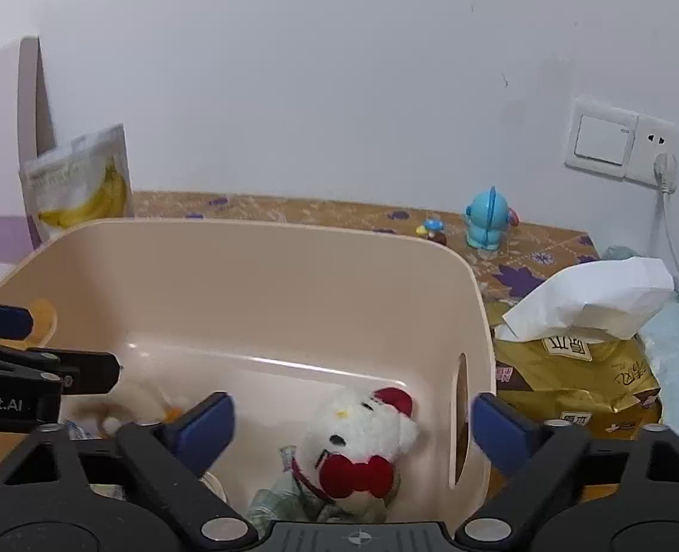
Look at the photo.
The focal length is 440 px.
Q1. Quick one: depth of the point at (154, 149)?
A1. 23.6 inches

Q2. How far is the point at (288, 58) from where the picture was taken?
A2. 19.6 inches

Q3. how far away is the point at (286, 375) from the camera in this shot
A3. 12.8 inches

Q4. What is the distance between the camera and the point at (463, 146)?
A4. 20.2 inches

